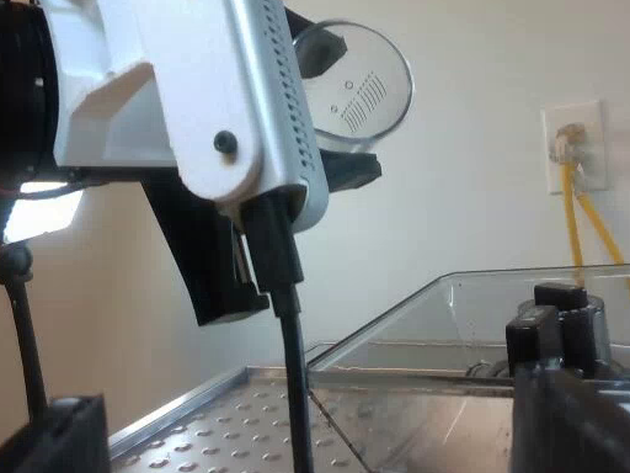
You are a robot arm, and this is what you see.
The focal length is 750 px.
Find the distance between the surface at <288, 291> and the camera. 17.1 centimeters.
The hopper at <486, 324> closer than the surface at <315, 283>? Yes.
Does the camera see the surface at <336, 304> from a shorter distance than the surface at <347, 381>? No.
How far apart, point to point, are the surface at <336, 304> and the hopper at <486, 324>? 86.7 centimeters.
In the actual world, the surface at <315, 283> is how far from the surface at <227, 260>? 98.8 centimeters.
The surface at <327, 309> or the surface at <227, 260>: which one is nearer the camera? The surface at <227, 260>.
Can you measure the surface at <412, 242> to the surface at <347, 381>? 92.3 centimeters.
